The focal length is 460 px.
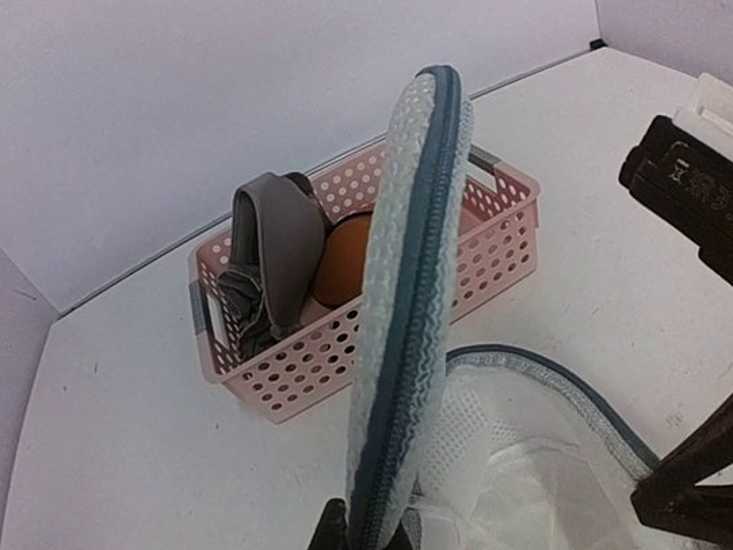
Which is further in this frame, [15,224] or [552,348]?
[15,224]

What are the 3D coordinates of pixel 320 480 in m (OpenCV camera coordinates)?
(-0.034, 0.151, 0.318)

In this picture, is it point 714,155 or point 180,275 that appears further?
point 180,275

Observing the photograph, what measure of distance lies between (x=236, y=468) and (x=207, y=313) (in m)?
0.13

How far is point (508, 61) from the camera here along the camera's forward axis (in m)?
0.72

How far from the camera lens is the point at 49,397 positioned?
1.712 feet

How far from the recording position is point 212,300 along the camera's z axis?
42.3 cm

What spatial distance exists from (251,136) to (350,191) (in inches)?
10.62

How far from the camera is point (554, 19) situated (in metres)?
0.70

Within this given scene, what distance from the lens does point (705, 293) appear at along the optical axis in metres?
0.30

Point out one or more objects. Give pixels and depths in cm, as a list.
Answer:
- pink basket (512, 187): 36.6 cm

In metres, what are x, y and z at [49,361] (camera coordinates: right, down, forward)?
(-0.491, 0.132, 0.593)

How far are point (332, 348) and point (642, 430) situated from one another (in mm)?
228

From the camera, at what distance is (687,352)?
278 mm

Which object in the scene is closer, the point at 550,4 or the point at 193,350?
the point at 193,350

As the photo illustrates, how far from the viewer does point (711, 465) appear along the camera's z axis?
0.10 metres

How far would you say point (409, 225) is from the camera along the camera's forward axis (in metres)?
0.07

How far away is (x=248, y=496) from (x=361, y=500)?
12.03 inches
